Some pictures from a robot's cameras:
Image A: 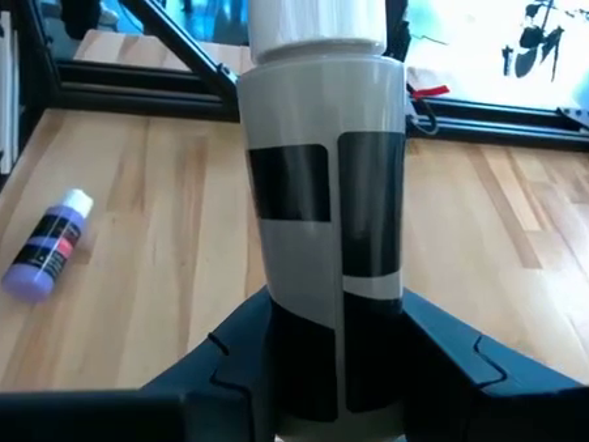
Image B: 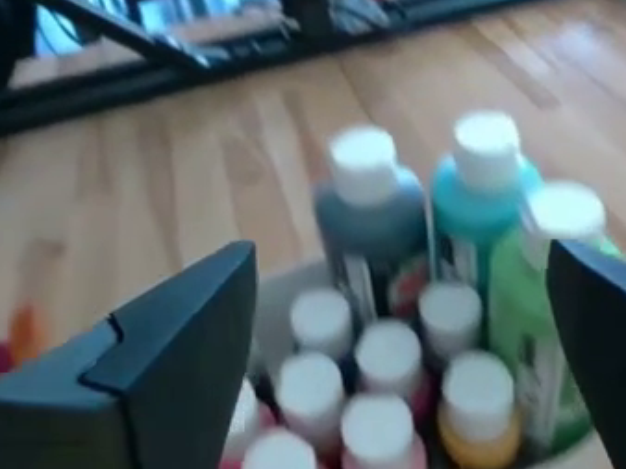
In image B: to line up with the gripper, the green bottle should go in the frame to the left.
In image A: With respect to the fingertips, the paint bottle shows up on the left side of the frame.
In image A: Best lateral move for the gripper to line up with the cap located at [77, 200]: left.
